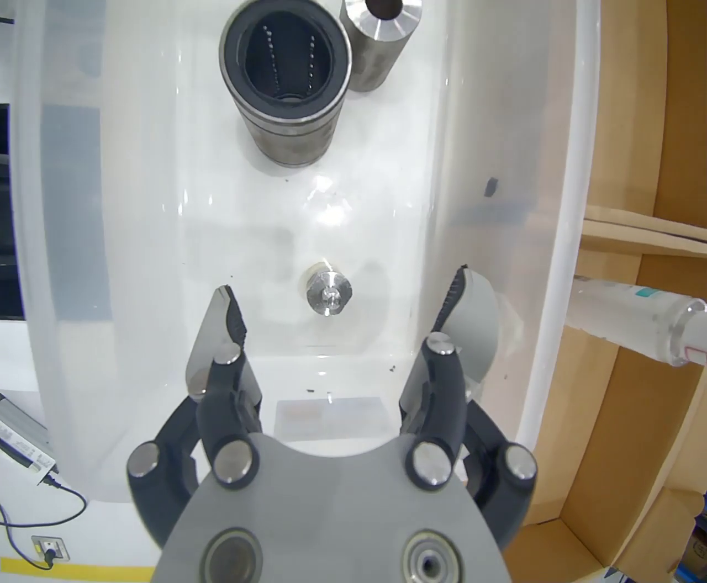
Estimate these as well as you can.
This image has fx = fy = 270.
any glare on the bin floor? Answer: yes, some bright reflections
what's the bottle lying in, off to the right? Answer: a cardboard box
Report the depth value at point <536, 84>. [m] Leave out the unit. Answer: 0.106
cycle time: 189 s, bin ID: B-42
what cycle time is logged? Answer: The logged cycle time is 189 s.
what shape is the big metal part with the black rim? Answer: hollow cylinder
